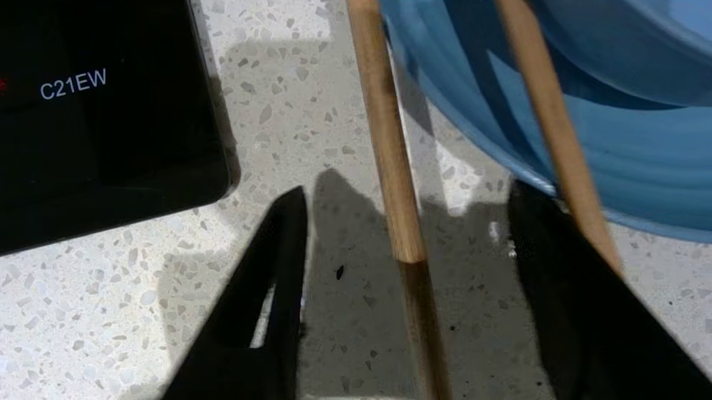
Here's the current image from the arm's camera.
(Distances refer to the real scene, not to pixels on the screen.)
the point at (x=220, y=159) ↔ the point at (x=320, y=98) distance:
3.8cm
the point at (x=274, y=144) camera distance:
15.9cm
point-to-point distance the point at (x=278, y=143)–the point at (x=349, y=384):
8.4cm
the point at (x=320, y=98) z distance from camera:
15.8cm
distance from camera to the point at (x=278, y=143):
15.9cm
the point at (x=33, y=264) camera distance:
16.6cm
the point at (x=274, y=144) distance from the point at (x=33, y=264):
9.4cm
